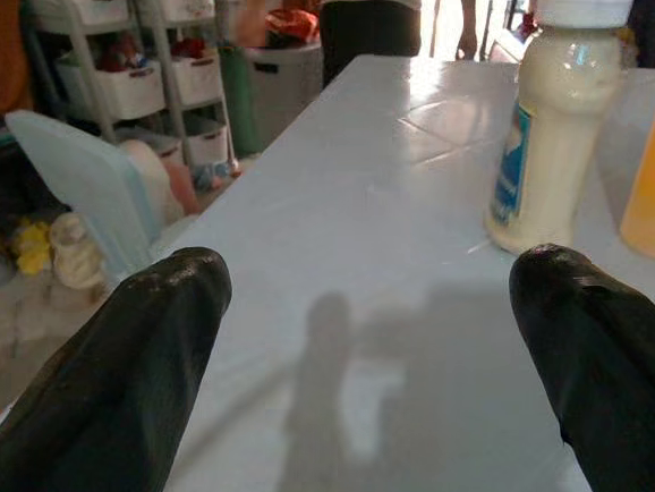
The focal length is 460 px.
Query: Work out which of the cream bottle seen at (553, 111) and the surface at (424, 123) is closer to the camera. Reply in plain English.
Result: the cream bottle seen at (553, 111)
Query: what depth is the surface at (236, 252) at
Reply in plain English.
Result: About 277 mm.
Query: How long would a straight line from the surface at (572, 113) to the surface at (236, 252) be? Reply in plain English.
Result: Best guess: 194 mm.
Query: Assess if the surface at (126, 315) is at a larger distance from the camera than the surface at (572, 113).
Result: No
Query: Depth estimate for the surface at (185, 303), please. Reply in plain English.
Result: Its depth is about 80 mm.
Query: Find the difference in distance from the camera, the surface at (295, 200) versus the surface at (236, 432). Reply in plain English.
Result: About 157 mm.
Query: Work out how far the surface at (185, 303) is from the cream bottle seen at (553, 111). Reply in plain English.
Result: Somewhere around 205 mm.
Query: Not the pixel distance, the real one: how far is the surface at (295, 200) from the surface at (424, 123)? Reply in plain English.
Result: About 207 mm, straight-line.
